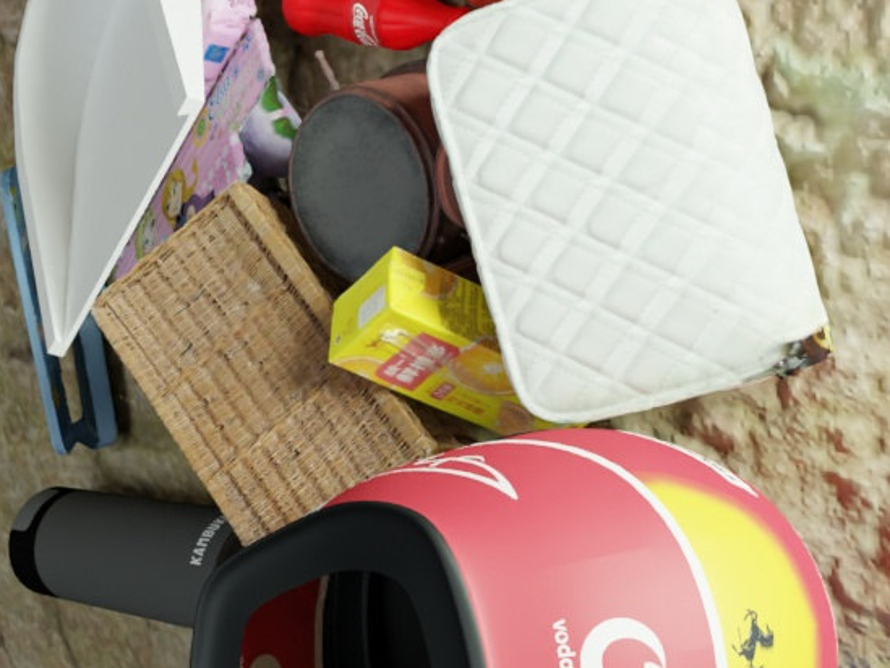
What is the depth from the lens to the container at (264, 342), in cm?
81.9
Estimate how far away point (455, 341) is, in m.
0.711
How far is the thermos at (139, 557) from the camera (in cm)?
102.7
